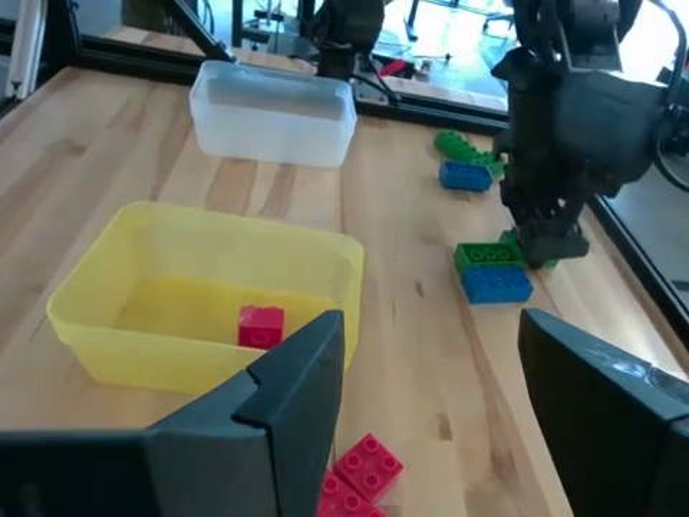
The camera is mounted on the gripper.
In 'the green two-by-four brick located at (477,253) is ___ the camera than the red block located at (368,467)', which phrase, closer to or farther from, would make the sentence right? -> farther from
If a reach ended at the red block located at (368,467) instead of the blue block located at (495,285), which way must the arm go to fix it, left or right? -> right
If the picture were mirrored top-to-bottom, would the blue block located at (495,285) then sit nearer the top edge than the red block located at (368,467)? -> no
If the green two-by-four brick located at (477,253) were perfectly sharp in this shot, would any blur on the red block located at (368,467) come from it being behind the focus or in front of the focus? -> in front of the focus
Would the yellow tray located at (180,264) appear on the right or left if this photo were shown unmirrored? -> left
